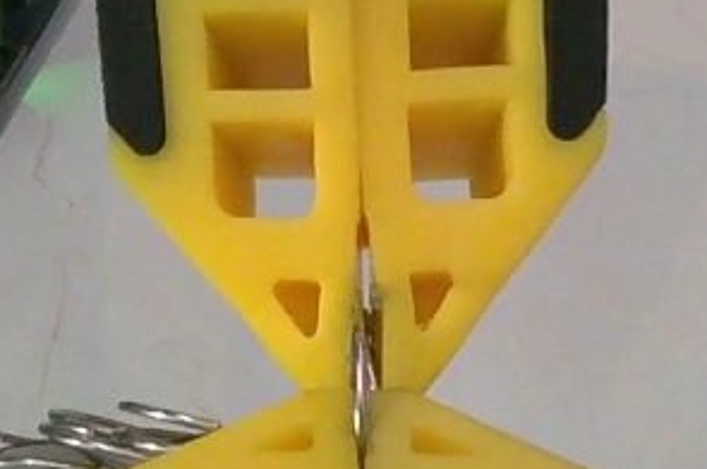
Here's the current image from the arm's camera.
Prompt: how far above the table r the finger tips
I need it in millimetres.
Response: 174 mm.

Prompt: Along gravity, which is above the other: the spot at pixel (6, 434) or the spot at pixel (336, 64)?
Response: The spot at pixel (336, 64).

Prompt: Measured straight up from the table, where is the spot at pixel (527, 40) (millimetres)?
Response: 208 mm.

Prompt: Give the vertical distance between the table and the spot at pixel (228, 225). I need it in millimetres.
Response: 188 mm.

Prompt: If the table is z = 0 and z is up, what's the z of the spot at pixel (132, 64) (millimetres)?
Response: 201 mm.

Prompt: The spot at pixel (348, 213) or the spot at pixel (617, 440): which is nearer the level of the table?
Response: The spot at pixel (617, 440).

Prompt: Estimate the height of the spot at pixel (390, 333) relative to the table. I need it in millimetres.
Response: 181 mm.

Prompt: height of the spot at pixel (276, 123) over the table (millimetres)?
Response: 198 mm.

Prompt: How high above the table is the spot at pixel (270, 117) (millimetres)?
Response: 198 mm.

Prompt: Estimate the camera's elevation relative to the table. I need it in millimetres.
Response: 253 mm.

